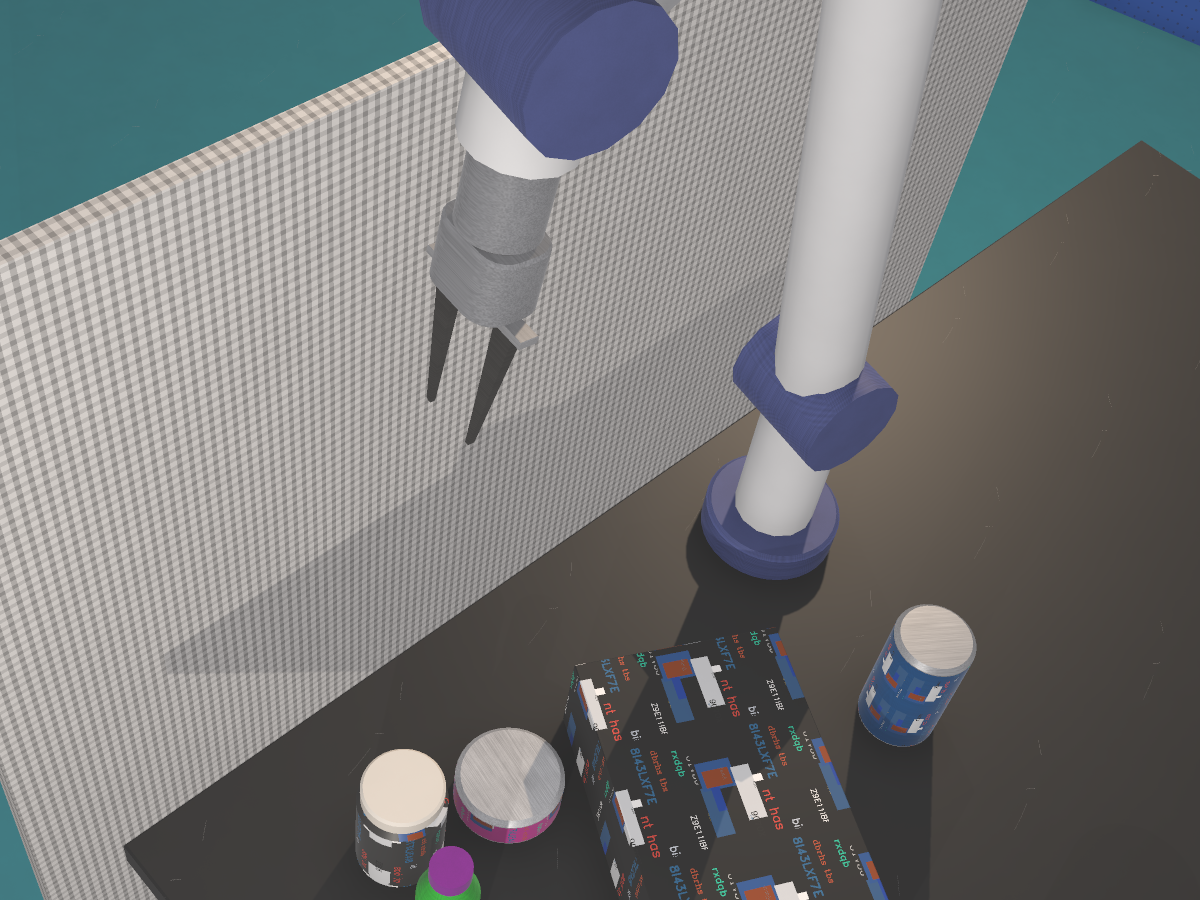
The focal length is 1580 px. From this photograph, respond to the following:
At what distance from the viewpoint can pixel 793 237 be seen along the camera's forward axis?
1.130 meters

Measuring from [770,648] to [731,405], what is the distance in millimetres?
843

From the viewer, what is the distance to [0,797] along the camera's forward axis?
1.849 m

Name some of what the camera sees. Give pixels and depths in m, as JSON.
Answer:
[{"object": "jar", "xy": [400, 816], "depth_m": 1.107}]

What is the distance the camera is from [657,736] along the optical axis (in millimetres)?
1194

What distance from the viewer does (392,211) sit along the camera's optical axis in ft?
4.160

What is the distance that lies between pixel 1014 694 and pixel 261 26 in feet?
6.473

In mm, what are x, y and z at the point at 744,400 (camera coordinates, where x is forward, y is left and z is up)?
(2092, -191, 65)

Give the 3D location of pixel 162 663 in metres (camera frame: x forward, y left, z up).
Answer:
(1.467, 0.405, -0.198)

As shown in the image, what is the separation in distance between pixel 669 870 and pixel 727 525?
1.172 feet

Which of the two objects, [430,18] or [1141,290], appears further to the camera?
[1141,290]

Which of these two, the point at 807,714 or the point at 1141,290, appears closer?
the point at 807,714

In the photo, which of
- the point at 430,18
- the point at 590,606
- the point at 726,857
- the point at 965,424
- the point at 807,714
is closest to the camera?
the point at 430,18

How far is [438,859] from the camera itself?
41.65 inches

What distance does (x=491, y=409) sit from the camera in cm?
160.4

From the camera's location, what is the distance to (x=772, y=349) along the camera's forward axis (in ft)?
4.147

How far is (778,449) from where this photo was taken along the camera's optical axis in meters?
1.308

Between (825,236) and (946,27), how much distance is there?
31.84 inches
